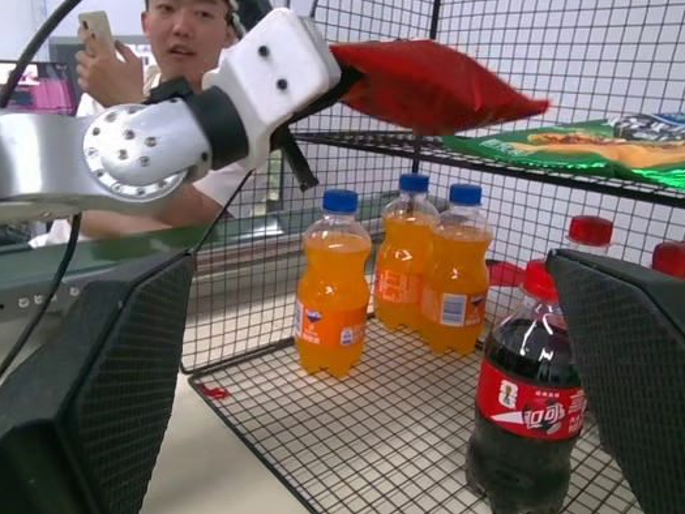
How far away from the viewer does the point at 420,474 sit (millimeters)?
Estimated at 353 mm.
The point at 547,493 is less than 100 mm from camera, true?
Nope
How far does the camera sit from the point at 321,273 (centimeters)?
Its depth is about 44.7 cm.
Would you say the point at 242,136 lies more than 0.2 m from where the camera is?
Yep
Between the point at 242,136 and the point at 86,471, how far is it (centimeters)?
Close to 23.9 cm.
